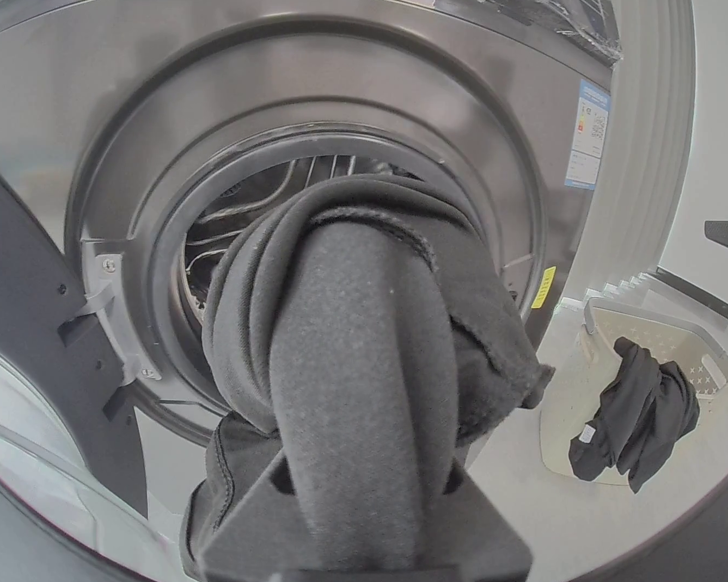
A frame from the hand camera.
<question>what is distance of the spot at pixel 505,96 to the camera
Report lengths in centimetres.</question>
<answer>17.6 centimeters</answer>
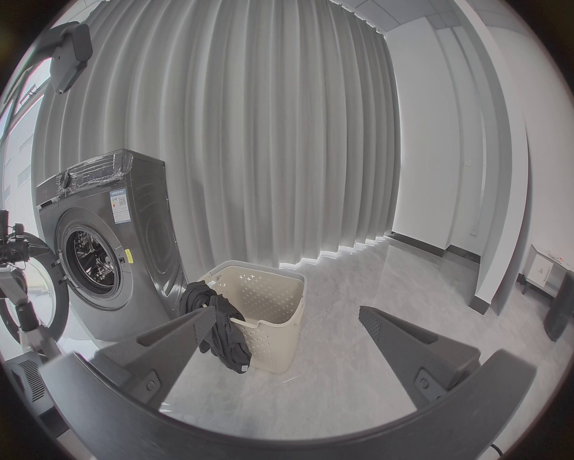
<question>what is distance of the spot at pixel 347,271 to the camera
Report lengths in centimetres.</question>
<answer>119.0 centimeters</answer>
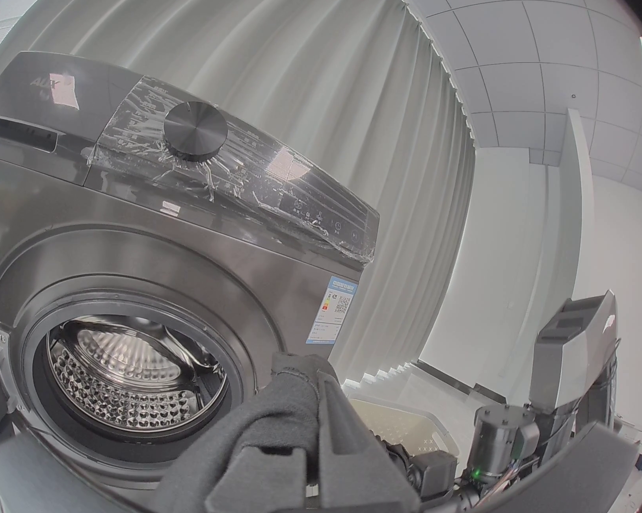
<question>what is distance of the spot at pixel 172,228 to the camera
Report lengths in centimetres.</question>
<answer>16.3 centimeters</answer>
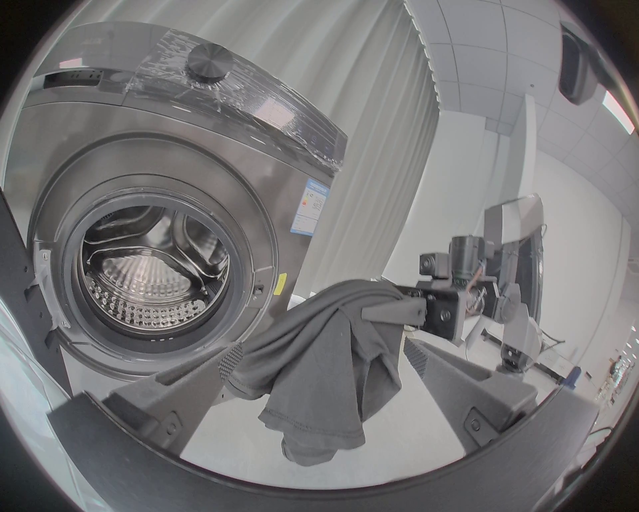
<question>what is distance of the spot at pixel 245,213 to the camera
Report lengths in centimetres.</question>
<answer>26.2 centimeters</answer>
